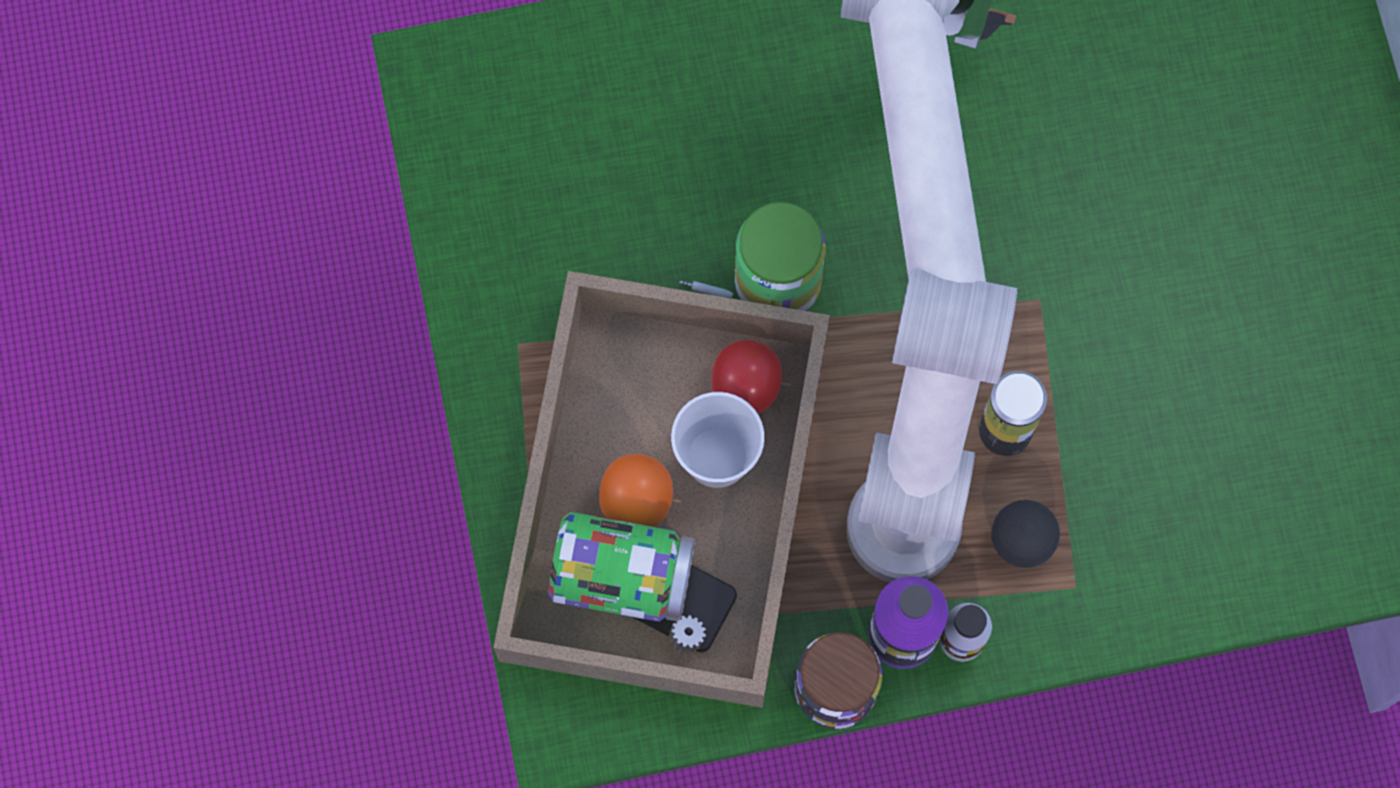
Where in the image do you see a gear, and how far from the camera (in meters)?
(682, 633), 2.790 meters

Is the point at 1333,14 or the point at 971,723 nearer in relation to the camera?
the point at 1333,14

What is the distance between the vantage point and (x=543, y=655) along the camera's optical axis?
2.744 metres

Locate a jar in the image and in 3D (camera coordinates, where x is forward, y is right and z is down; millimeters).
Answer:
(780,257), at (2787, 77, -131)

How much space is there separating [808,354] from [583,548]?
13.32 inches

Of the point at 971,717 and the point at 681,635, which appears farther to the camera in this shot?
the point at 971,717

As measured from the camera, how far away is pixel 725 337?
114.17 inches

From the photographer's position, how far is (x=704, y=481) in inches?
110.20

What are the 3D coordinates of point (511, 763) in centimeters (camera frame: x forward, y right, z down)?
(358.3, -23.3, 45.7)

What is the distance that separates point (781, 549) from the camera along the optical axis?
2.770 metres

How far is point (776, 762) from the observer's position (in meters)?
3.583

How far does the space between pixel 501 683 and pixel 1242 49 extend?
0.999 meters

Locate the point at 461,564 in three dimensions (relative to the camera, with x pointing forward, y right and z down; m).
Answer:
(3.648, -0.300, 0.215)

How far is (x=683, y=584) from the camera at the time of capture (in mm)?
2713

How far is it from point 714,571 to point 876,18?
1.923 feet

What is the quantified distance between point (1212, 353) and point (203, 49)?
1.549 metres

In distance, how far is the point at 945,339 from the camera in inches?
96.73

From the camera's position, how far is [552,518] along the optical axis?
2852 millimetres

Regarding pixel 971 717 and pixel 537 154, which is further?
pixel 971 717
